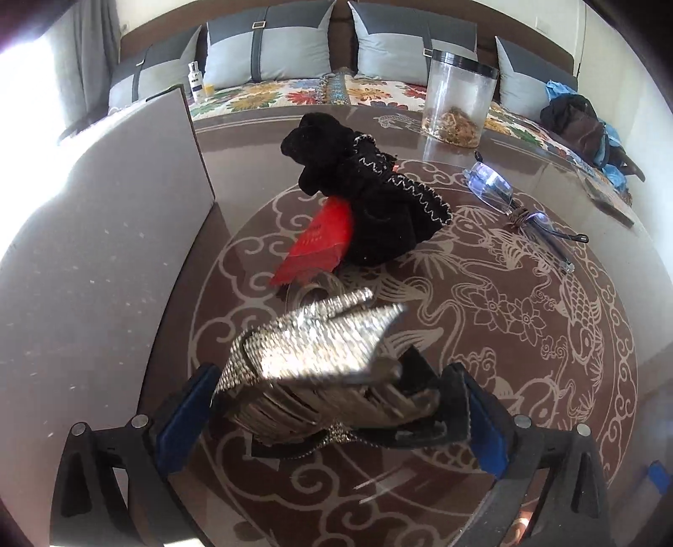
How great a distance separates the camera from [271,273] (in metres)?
0.14

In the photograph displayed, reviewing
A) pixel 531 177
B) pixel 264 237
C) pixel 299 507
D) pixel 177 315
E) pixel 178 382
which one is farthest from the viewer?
pixel 531 177

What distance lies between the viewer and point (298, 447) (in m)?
0.09

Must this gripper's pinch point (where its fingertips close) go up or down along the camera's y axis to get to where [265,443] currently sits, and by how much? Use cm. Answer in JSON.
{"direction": "down", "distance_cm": 2.3}

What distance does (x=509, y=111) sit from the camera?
0.72 metres

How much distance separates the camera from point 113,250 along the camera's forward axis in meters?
0.08

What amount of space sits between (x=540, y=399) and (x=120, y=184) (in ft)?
0.77

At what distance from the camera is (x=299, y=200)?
0.592ft

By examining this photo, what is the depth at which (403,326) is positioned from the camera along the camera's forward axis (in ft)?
0.41

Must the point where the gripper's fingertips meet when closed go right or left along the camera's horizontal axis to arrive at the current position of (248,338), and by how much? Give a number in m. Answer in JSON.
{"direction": "left", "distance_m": 0.028}

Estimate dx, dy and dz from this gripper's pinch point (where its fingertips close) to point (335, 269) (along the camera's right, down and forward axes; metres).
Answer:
(0.004, -0.047, 0.014)

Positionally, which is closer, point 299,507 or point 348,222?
point 299,507

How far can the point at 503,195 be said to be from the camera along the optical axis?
0.547ft

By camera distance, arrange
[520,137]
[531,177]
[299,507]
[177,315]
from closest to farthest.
[299,507], [177,315], [531,177], [520,137]

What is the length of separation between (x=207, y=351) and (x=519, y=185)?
1.061ft

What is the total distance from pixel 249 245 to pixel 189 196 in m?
0.05

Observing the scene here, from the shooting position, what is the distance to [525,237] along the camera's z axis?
16.5 cm

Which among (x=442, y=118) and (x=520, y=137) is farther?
(x=520, y=137)

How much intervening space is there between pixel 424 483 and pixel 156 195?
0.626ft

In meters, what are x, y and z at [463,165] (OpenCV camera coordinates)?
(0.141, -0.133, 0.223)

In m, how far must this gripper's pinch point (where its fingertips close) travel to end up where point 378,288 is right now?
0.05

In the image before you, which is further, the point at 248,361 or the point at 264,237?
the point at 264,237

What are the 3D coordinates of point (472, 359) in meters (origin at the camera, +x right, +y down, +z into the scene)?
(0.072, 0.034, 0.114)

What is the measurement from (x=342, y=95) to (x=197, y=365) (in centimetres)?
74.3

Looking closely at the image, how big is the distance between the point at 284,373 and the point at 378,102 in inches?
28.52

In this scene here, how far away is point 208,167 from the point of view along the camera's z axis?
8.66 inches

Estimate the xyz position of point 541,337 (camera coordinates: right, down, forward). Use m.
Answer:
(0.129, 0.028, 0.118)
